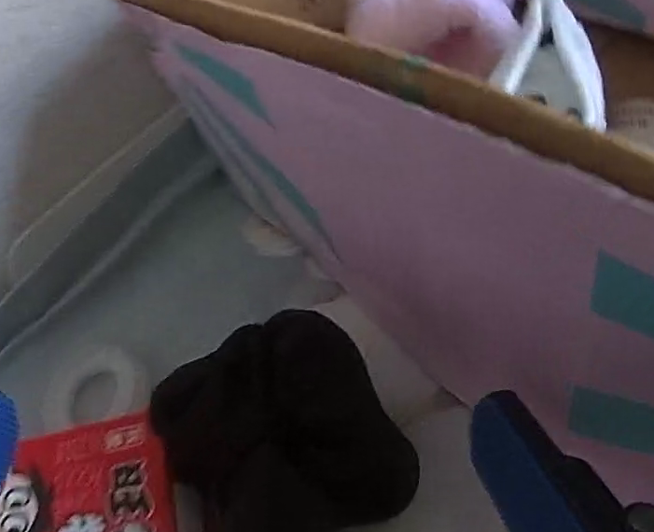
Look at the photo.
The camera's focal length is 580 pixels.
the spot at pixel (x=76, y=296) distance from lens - 20.1 centimeters
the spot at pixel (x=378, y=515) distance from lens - 13.0 centimeters
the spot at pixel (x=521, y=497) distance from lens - 9.2 centimeters
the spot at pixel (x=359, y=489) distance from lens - 12.8 centimeters
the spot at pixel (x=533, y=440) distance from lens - 9.5 centimeters
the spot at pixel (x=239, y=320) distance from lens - 18.1 centimeters
